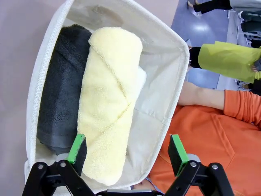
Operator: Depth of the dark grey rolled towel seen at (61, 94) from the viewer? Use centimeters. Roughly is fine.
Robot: 19
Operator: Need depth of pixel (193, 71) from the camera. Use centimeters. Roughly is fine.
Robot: 191
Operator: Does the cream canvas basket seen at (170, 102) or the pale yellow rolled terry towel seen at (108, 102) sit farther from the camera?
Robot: cream canvas basket
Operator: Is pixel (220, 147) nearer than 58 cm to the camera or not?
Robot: Yes.
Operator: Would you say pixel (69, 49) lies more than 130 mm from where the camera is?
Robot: Yes.
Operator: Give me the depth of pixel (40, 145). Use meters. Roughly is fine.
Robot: 0.24
